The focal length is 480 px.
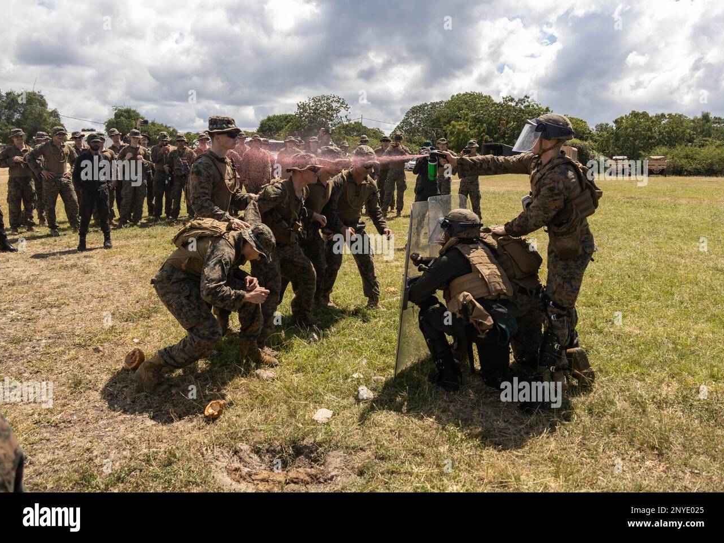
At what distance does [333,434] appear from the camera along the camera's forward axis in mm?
3737

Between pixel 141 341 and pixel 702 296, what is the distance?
7471 millimetres

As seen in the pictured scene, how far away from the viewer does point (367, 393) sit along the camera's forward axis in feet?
14.2

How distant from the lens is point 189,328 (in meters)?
4.28

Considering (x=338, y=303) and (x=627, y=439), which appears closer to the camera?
(x=627, y=439)

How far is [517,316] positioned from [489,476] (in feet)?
5.35

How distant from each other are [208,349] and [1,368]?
2344 millimetres

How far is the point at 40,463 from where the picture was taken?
3.43 metres

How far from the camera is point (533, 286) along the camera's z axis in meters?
4.49

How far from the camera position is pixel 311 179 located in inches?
211

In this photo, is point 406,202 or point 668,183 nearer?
point 406,202

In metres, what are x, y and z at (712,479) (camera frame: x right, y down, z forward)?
(2.35, 1.39, 3.20)

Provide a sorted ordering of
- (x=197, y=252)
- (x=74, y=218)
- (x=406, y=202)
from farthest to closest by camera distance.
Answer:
(x=406, y=202), (x=74, y=218), (x=197, y=252)

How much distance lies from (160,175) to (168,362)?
401 inches

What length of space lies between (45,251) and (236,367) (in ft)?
23.5

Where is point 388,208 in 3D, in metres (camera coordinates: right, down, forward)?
(0.85, -2.03, 15.49)

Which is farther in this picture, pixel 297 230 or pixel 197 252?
pixel 297 230

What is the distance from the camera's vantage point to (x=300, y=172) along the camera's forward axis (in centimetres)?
531

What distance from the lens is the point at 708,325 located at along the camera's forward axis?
225 inches

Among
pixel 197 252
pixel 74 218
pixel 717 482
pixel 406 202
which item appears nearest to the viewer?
pixel 717 482

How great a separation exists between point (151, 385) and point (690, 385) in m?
4.90

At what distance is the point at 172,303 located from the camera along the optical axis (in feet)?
13.9

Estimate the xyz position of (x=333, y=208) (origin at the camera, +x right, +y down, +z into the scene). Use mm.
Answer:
(-381, -834, 6302)
